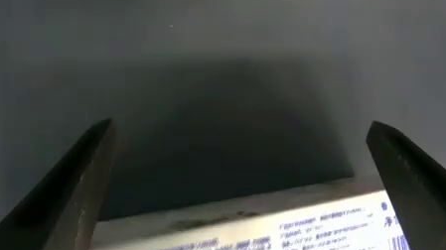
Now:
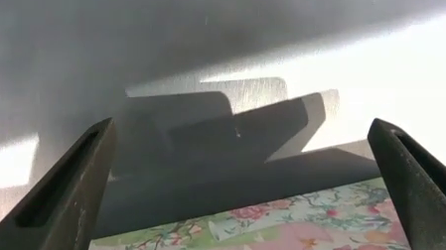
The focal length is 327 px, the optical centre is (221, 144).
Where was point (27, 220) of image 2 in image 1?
on the gripper
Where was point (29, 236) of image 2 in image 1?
on the gripper
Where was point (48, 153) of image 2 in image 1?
out of view
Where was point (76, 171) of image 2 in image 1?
on the gripper
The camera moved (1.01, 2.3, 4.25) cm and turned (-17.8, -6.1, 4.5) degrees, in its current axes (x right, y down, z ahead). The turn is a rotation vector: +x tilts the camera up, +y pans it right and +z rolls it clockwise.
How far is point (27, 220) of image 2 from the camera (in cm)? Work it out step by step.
Match in image 1: it moves with the camera, so can't triangulate
Depth ≈ 7.9 cm
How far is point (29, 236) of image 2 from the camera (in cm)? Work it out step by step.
Match in image 1: it moves with the camera, so can't triangulate
Depth ≈ 7.3 cm
